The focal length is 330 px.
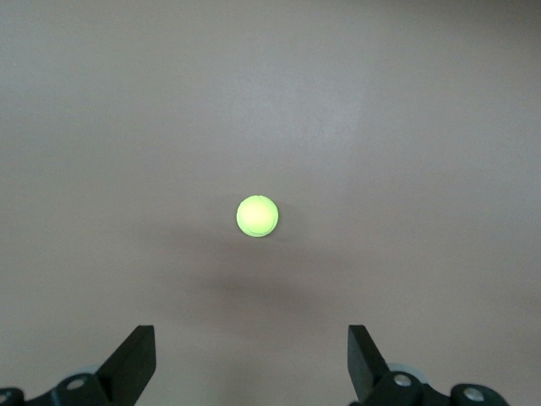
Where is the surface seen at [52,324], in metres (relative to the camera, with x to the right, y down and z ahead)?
(-0.400, 0.214, 0.590)

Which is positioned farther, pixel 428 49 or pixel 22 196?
pixel 22 196

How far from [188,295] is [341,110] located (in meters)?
0.408

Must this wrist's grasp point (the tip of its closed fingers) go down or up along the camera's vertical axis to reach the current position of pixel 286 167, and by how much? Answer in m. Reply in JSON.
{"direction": "up", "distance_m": 0.126}

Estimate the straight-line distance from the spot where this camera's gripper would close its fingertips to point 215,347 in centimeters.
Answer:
47.1

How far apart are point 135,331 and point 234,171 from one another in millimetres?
416

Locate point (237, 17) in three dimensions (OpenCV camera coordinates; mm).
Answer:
(-57, -300, 516)

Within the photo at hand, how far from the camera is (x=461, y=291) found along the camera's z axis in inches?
22.01

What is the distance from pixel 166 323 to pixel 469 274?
1.752 ft

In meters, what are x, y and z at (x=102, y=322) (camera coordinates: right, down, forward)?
(-0.307, 0.209, 0.586)

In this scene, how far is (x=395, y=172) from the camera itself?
538mm

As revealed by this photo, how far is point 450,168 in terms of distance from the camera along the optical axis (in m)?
0.535

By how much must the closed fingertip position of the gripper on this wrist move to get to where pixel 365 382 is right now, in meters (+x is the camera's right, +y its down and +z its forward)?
(0.045, 0.004, -0.042)

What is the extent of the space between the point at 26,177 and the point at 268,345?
1.679 ft

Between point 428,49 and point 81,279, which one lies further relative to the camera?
point 81,279

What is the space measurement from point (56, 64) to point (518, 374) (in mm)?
951

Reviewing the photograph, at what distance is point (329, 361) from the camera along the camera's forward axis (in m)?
0.582

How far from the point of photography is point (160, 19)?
0.520 metres

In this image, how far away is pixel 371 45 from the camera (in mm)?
515

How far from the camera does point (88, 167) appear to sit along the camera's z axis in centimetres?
55.3

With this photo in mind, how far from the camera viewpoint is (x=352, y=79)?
52.2 cm

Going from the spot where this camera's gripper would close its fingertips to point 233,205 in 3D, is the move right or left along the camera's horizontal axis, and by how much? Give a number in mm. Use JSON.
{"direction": "left", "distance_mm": 56}

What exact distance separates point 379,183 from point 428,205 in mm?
91

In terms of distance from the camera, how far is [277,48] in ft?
1.706
